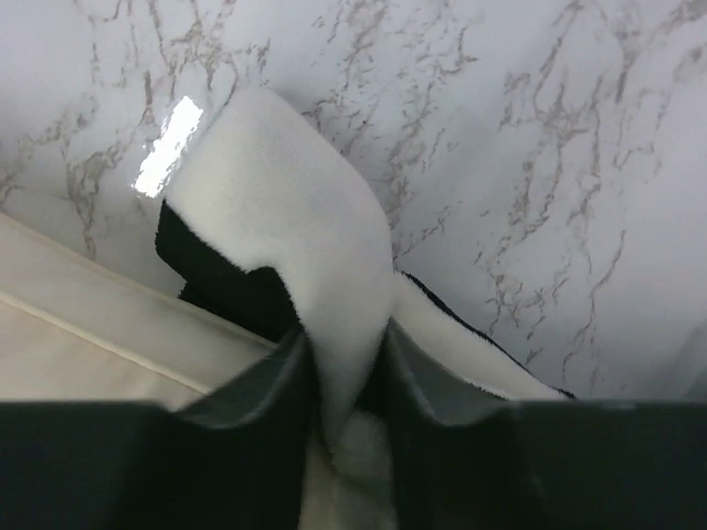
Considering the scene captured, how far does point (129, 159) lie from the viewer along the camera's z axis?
15.9 cm

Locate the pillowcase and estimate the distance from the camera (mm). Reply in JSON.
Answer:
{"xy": [293, 244], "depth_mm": 134}

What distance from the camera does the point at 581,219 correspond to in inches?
6.73

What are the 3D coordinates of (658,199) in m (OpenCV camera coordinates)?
(0.122, -0.026, 0.169)

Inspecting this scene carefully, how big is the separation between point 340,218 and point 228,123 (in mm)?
47

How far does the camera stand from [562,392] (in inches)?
7.40

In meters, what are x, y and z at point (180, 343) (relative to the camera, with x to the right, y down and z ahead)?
(-0.055, 0.025, 0.140)

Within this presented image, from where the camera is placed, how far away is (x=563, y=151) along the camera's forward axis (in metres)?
0.163

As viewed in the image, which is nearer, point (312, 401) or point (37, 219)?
point (312, 401)

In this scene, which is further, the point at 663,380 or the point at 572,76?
the point at 663,380

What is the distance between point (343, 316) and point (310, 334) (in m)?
0.012

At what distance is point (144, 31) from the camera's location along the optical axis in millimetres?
147

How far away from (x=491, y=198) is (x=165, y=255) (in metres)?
0.128

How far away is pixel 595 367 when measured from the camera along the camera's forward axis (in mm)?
191

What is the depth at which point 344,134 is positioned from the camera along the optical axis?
159mm

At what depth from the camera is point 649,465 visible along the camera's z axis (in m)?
0.031

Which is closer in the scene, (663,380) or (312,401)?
(312,401)

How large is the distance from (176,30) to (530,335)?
0.181 meters

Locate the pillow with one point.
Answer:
(77, 342)
